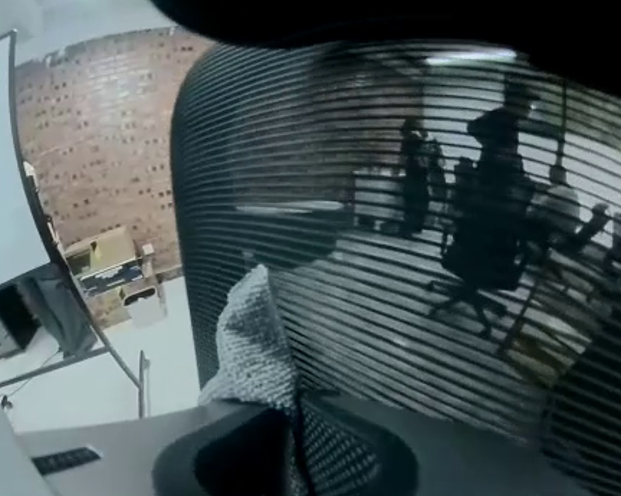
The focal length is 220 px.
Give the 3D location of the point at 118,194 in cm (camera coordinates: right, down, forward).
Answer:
(-161.0, -52.1, 147.4)

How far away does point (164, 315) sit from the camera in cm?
140.1

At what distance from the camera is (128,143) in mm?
1422

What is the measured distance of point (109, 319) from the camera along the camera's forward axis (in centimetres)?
126.4

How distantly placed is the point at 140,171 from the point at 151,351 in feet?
4.850

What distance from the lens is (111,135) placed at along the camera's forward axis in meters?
1.318

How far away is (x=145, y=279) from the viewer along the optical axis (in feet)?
4.615

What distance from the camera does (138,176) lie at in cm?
154.6

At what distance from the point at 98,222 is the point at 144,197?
1.527ft

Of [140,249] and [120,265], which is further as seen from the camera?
[140,249]

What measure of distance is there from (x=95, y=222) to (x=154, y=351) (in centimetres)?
127.6

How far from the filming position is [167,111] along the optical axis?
1539 mm

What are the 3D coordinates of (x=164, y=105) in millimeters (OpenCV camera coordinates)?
(-1197, -1270, 1511)

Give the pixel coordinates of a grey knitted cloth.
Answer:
(250, 342)

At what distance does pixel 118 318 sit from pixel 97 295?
0.852 feet

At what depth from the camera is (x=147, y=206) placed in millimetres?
1651
